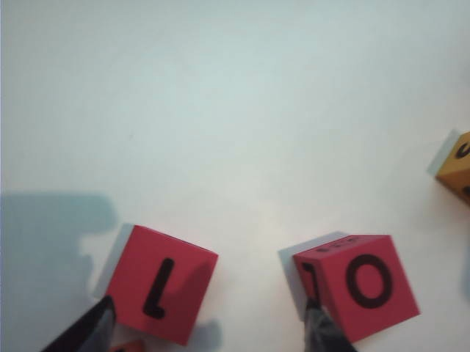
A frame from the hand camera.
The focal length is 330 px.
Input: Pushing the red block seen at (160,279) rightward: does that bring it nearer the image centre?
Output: Yes
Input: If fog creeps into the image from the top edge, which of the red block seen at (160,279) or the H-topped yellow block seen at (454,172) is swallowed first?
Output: The H-topped yellow block
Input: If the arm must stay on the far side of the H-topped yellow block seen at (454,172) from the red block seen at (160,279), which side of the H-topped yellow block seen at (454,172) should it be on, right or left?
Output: Right
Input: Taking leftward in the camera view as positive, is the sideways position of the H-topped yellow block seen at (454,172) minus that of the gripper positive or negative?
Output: Negative
